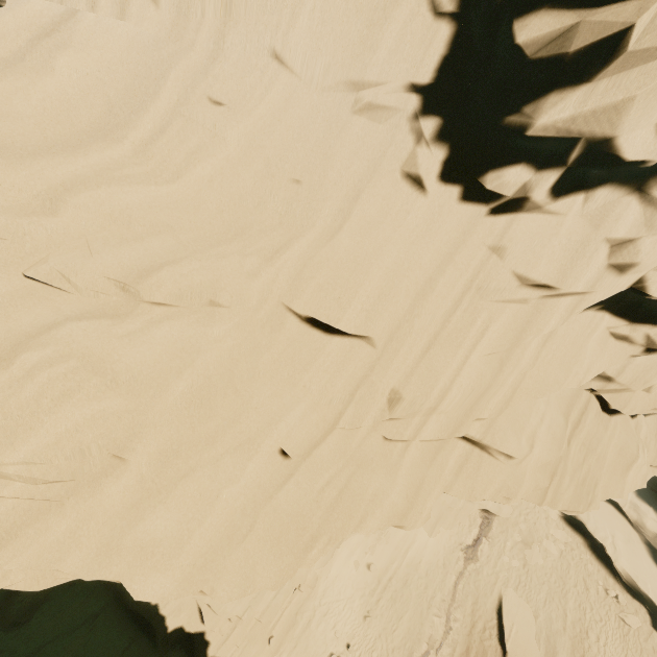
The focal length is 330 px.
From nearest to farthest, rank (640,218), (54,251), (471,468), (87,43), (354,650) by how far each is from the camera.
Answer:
1. (54,251)
2. (87,43)
3. (640,218)
4. (471,468)
5. (354,650)

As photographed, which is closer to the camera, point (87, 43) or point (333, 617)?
point (87, 43)

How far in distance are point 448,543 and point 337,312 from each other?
22.6m

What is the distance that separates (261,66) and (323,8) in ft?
5.01

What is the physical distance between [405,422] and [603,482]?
8513 mm

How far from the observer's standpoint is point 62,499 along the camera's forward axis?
5220 millimetres

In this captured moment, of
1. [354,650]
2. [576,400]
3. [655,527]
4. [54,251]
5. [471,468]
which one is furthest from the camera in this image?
[655,527]

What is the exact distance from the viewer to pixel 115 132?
234 inches

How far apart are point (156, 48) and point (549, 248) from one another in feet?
28.2

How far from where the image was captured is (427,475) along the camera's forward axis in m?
8.38

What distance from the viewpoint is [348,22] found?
6.38m

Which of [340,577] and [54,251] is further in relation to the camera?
[340,577]

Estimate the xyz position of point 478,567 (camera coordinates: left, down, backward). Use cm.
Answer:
(-967, 1545, -2149)

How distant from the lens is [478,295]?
7.65 meters

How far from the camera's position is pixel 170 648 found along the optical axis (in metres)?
16.8

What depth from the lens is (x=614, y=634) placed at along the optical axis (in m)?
19.3

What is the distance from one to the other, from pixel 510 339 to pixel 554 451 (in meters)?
4.44

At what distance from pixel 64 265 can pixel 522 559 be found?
2885 centimetres

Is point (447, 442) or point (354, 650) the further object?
point (354, 650)

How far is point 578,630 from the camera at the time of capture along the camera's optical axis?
1935cm

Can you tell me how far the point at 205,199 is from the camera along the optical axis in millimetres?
6546

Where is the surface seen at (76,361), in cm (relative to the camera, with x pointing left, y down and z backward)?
(369, 48, -491)

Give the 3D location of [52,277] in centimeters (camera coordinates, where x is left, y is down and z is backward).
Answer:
(423, -78, -515)
